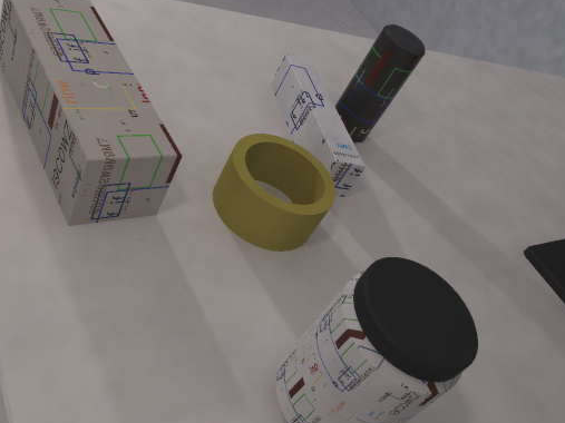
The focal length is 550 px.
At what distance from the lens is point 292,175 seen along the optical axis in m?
0.521

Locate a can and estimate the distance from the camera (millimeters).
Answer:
(379, 80), 601 millimeters

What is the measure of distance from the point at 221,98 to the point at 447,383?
0.398 meters

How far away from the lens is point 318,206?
1.518 ft

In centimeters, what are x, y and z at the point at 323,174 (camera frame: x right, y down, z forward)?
(3.7, -3.4, 50.0)

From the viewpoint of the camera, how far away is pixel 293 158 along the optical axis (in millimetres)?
511

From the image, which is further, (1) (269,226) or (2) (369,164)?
(2) (369,164)

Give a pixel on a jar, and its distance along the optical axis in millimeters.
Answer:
(376, 357), 301 millimeters

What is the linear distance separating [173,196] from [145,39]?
0.240m

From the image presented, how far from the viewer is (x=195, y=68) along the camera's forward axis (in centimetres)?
62.0

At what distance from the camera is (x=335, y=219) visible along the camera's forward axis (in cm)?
54.3

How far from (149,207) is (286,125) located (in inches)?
9.47

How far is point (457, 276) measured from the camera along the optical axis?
22.35 inches

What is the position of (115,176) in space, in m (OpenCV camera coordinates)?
(-0.115, -0.024, 0.382)

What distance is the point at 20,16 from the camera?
16.94 inches

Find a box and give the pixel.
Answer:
[315,121]

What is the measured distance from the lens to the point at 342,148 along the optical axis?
55.1 cm

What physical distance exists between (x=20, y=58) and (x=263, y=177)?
226 millimetres
